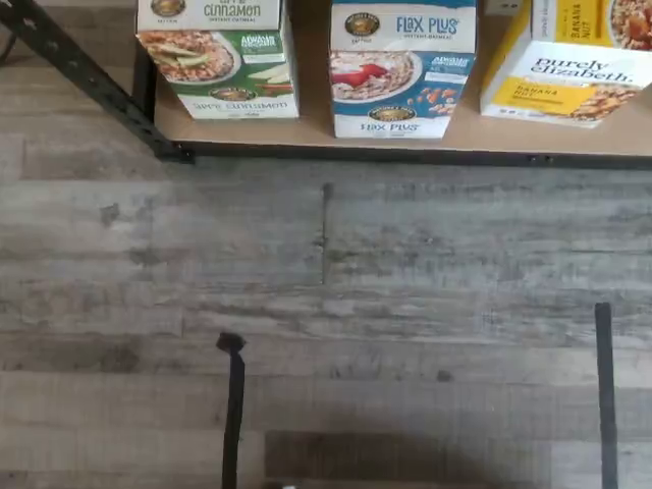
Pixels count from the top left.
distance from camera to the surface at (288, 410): 0.77 m
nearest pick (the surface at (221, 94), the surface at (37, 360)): the surface at (221, 94)
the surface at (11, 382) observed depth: 0.79 m
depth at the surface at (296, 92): 0.69 m
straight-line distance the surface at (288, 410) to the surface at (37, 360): 0.33 m
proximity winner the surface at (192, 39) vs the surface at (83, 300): the surface at (192, 39)
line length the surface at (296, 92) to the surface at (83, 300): 0.39 m
